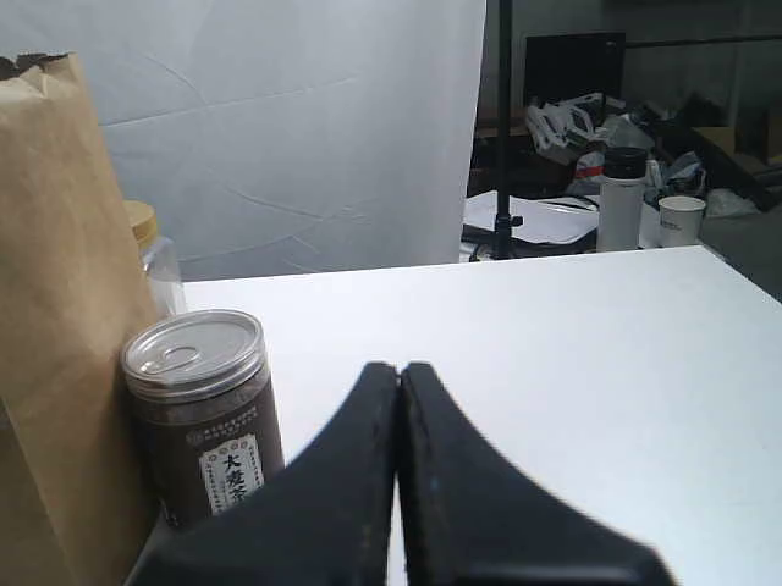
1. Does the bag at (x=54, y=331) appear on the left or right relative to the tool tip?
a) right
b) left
b
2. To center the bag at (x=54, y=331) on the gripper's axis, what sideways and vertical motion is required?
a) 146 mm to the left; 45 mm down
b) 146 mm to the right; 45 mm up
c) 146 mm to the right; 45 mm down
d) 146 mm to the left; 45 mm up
a
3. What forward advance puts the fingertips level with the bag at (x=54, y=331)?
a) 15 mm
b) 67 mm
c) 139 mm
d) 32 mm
c
